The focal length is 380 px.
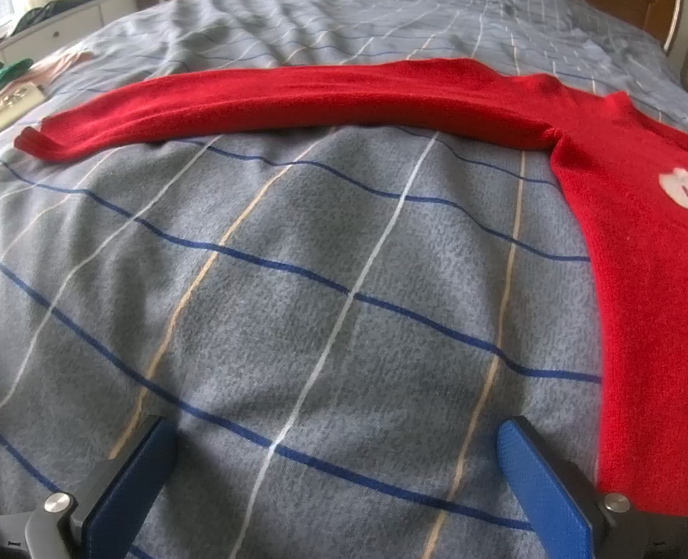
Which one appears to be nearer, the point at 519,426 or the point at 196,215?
the point at 519,426

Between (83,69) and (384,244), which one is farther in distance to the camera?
(83,69)

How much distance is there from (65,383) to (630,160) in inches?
11.06

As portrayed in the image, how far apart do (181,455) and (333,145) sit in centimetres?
12.1

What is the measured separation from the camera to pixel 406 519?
7.1 centimetres

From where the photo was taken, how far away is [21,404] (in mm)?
76

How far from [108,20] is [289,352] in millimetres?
1893

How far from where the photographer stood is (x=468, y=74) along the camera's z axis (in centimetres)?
21.8

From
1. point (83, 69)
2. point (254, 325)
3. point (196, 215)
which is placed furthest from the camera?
point (83, 69)

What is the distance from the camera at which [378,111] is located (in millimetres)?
161

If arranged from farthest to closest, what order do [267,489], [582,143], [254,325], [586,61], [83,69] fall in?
1. [586,61]
2. [83,69]
3. [582,143]
4. [254,325]
5. [267,489]

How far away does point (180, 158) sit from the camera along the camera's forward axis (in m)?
0.145

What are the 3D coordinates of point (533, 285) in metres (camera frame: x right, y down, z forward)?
(0.060, 0.001, 0.109)

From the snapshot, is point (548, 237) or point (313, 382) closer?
point (313, 382)

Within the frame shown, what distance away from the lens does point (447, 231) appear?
4.74 inches

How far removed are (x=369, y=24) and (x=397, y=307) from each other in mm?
382

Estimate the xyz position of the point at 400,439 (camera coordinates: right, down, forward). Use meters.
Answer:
(0.013, 0.036, 0.080)

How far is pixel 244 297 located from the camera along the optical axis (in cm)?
10.1

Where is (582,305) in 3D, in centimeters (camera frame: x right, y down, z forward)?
(7.6, 0.7, 10.5)

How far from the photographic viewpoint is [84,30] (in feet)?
3.521

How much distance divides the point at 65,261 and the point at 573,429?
0.537ft

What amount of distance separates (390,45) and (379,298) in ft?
0.896

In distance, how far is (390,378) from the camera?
0.089 metres
